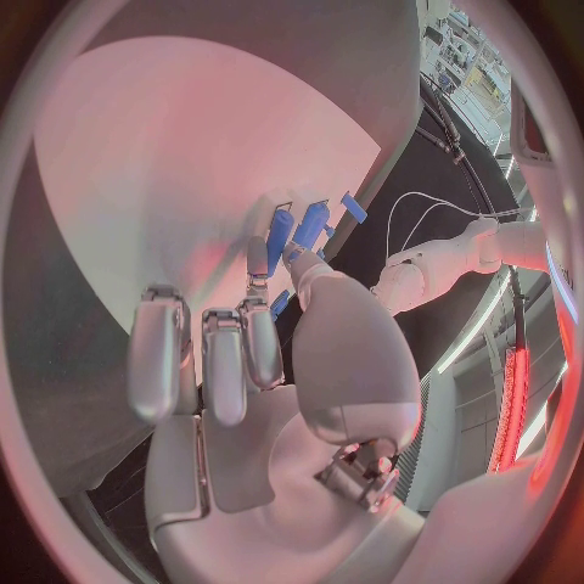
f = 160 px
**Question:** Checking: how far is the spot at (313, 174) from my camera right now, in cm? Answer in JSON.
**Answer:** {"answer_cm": 13.3}

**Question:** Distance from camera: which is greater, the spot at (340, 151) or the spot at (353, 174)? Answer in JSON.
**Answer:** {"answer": "spot at (353, 174)"}

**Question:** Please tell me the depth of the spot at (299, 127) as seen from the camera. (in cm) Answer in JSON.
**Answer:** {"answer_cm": 8.4}

